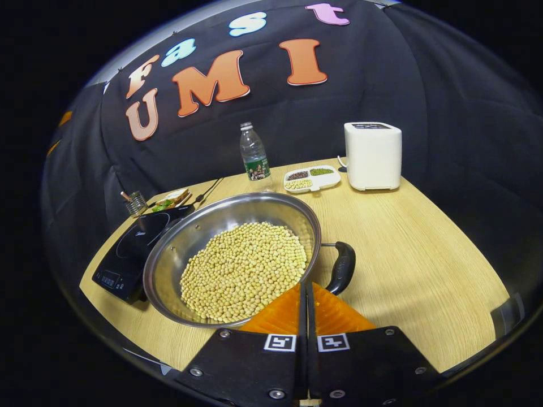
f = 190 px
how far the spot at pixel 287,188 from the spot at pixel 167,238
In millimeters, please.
I get 315 mm.
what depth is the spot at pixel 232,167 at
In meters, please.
Its depth is about 0.799 m.
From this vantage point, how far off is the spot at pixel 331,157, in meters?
Looks like 0.718 m.
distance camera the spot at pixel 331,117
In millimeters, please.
Roughly 630 mm from the viewpoint.
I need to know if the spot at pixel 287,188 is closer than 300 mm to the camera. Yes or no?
no
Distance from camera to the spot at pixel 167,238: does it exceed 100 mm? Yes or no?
yes
